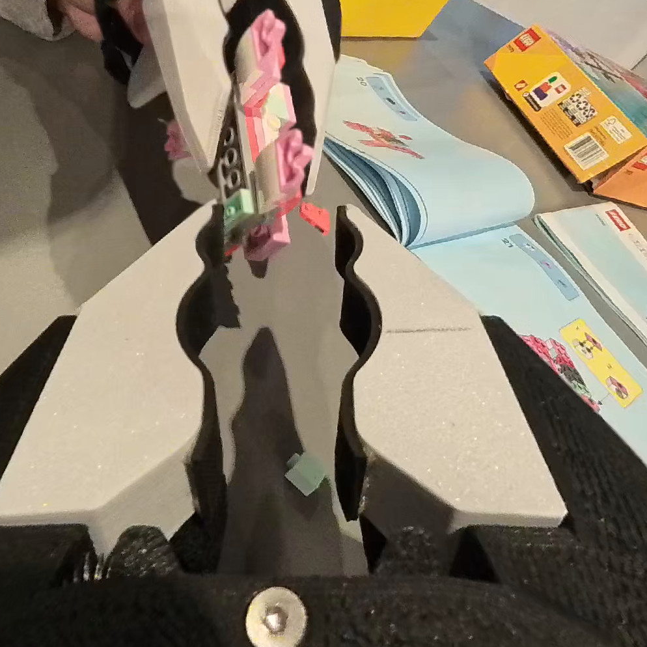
1. Depth check: which is nearer the camera, the surface at [422, 237] or the surface at [634, 61]?
The surface at [422, 237]
2. Can you tell me whether the surface at [137, 480] or the surface at [462, 285] is closer to the camera?
The surface at [137, 480]
3. In this picture, how far from the camera is the surface at [583, 562]?
About 2.6 inches
4. How far does the surface at [634, 61] sit from the surface at [462, 285]?
About 148.3 inches
